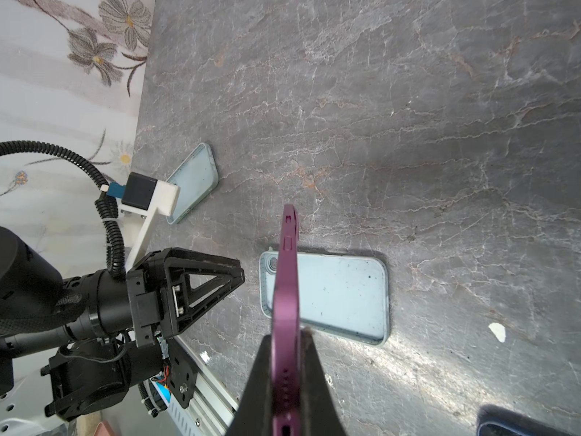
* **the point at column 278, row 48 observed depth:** 0.309m
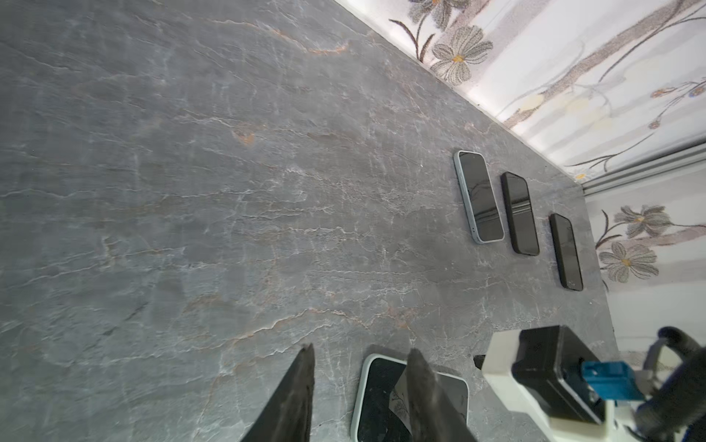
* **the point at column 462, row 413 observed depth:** 0.296m
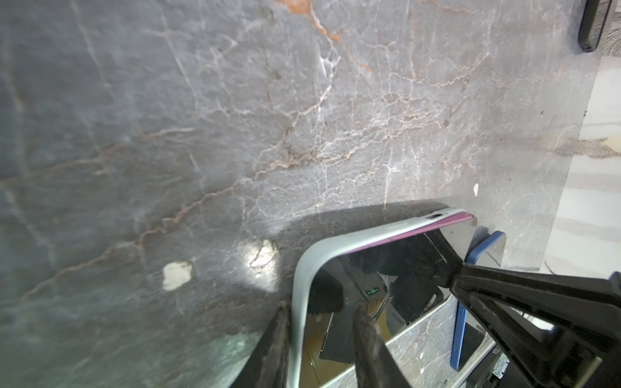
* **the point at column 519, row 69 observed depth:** 0.192m
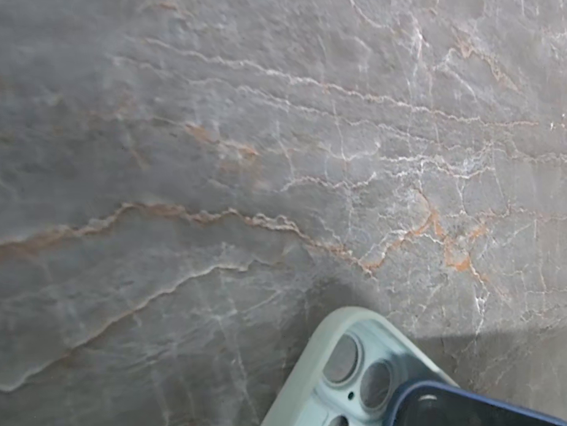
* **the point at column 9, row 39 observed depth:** 0.095m
